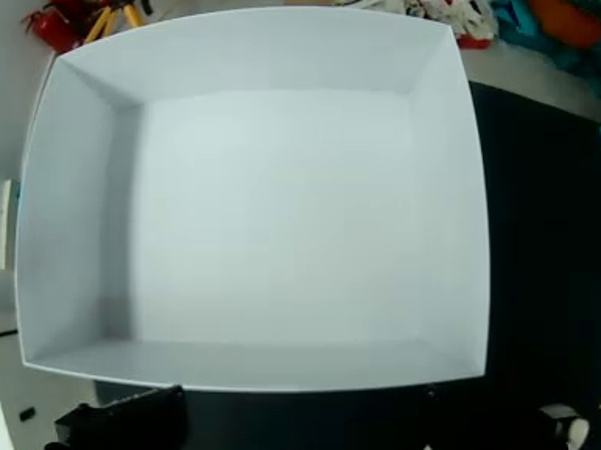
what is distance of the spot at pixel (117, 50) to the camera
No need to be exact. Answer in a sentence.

The spot at pixel (117, 50) sits about 25 centimetres away.

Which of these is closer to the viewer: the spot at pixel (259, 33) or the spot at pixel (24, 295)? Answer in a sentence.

The closer one is the spot at pixel (24, 295).

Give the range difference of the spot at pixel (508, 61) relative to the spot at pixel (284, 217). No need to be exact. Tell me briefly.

91 centimetres behind.

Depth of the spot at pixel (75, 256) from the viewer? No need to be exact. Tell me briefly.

Depth: 29 centimetres.

